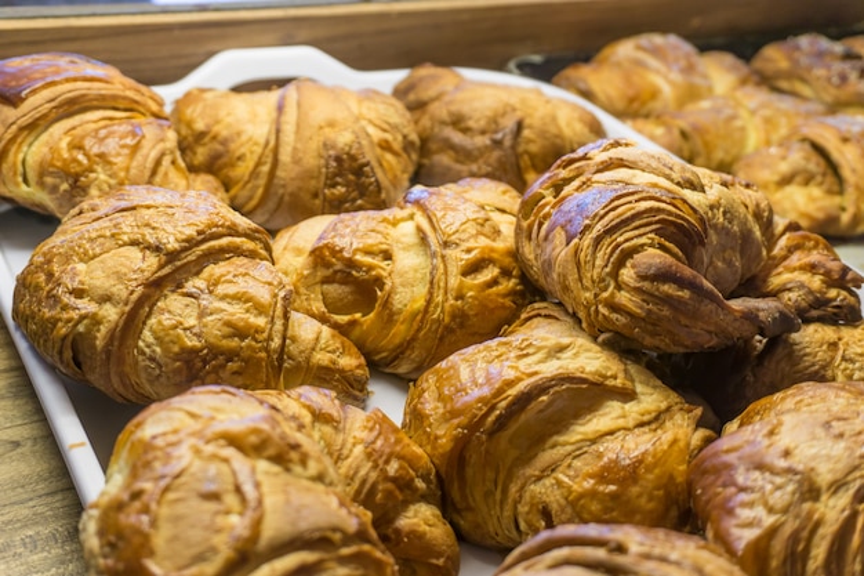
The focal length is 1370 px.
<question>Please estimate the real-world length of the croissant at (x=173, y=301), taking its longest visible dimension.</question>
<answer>0.130 metres</answer>
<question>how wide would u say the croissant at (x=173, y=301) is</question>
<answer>0.080 metres</answer>
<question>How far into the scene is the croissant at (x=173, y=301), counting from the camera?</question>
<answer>0.506 metres</answer>
